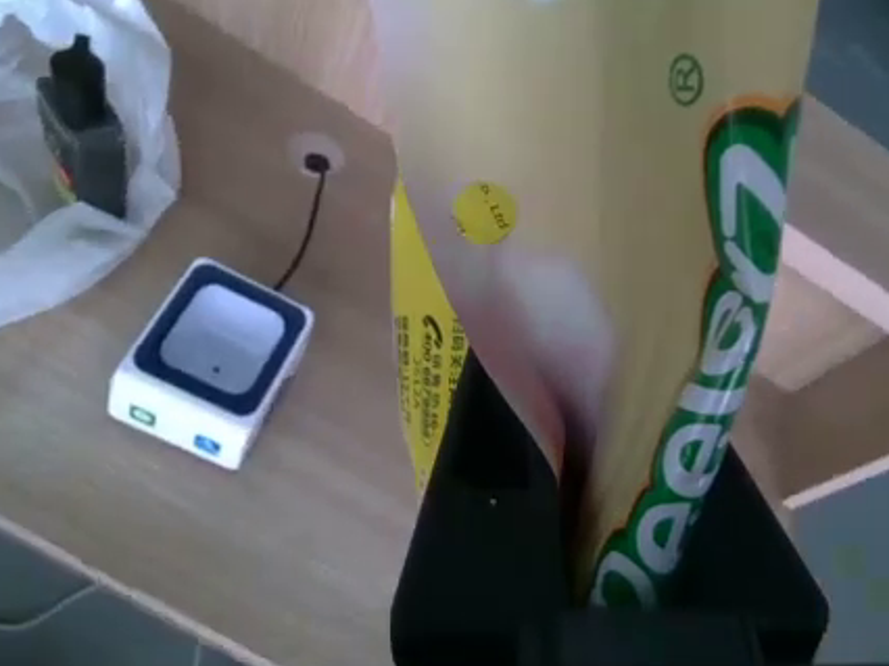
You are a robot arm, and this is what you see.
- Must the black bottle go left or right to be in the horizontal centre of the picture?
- right
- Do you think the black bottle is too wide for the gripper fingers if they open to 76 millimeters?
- no
